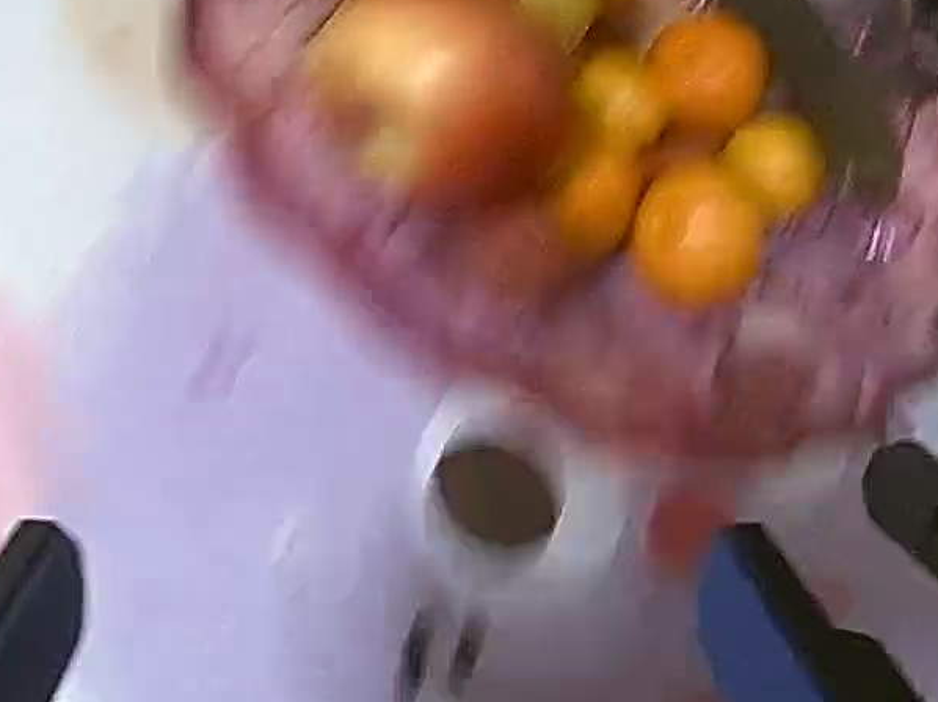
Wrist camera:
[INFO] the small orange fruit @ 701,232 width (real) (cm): 4.0
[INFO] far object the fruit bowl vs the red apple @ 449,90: fruit bowl
